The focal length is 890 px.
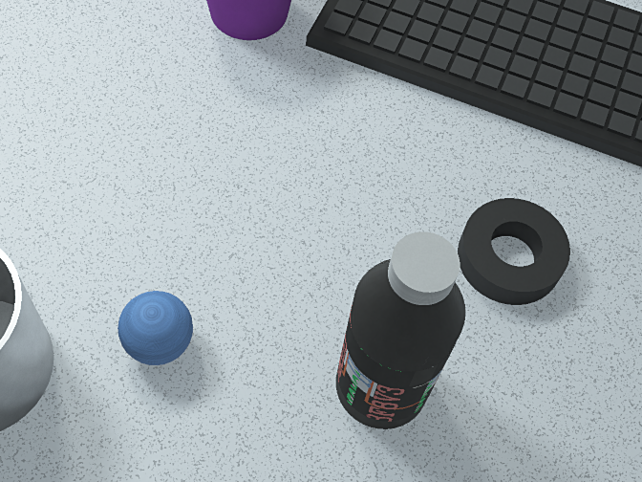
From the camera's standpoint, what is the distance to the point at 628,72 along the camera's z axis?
0.634 m

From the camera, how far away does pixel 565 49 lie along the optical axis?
64.0 cm

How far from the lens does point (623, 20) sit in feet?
2.147

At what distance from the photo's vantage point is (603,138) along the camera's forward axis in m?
0.604

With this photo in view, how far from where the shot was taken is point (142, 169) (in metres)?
0.585

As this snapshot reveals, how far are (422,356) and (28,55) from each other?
1.246 ft

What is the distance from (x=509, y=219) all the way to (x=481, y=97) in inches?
4.03

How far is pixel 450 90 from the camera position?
62.2 cm

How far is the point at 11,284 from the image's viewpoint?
0.491 metres

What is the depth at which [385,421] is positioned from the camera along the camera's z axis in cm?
49.7

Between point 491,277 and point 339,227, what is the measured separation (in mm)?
102

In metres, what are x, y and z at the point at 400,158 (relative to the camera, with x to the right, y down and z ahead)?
(0.054, -0.056, 0.603)

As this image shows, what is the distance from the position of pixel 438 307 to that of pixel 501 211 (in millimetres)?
181

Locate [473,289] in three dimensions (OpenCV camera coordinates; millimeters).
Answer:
(96, 30, 558)

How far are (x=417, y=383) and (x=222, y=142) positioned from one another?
236 millimetres

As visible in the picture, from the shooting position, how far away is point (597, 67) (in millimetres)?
635

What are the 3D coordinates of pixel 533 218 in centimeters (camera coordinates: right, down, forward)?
(13.4, -1.4, 56.3)
